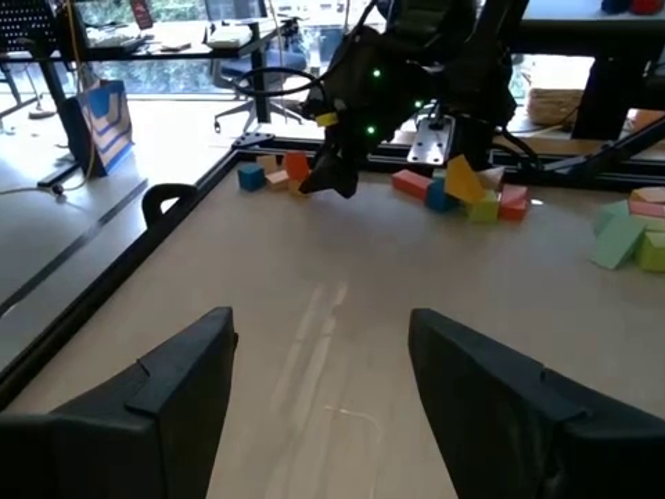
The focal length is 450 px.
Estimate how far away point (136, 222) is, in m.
2.441
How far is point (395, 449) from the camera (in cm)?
33.3
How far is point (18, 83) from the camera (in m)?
3.869
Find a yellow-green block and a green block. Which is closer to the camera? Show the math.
Yellow-green block: pixel (484, 208), depth ≈ 54.5 cm
Green block: pixel (662, 254), depth ≈ 44.2 cm
Compare the depths: 44.2 < 54.5
Closer to the camera: green block
